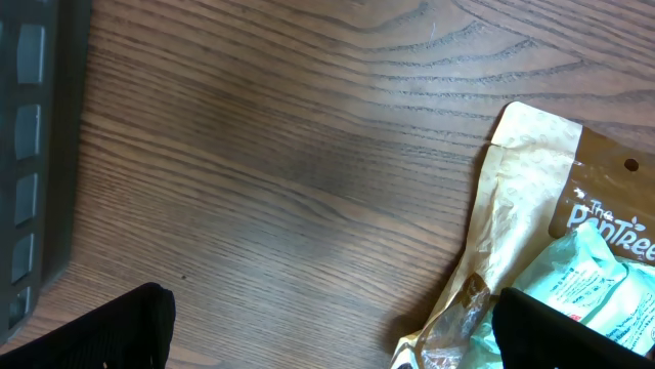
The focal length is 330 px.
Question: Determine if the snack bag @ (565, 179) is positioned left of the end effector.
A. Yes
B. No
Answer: B

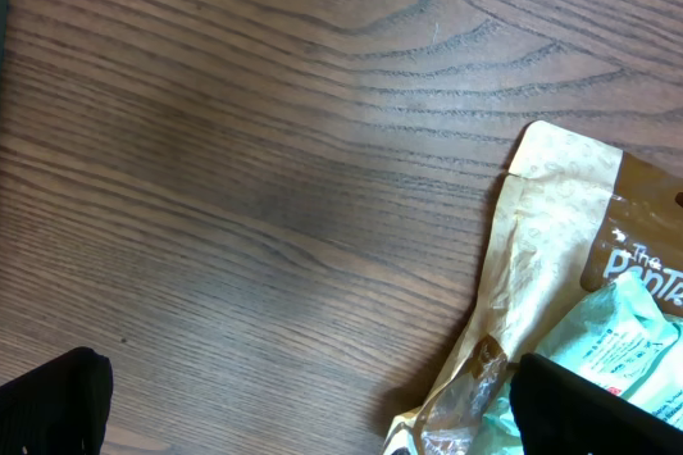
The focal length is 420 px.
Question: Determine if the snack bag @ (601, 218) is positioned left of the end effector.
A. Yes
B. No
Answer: B

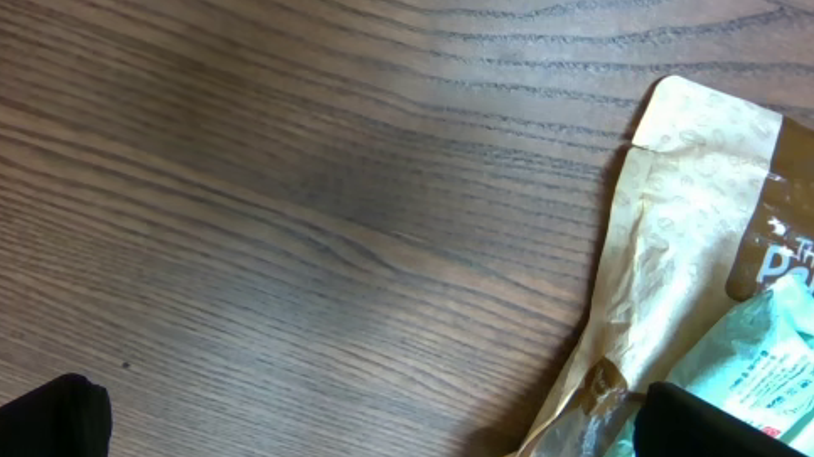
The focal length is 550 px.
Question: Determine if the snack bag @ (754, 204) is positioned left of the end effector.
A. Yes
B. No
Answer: B

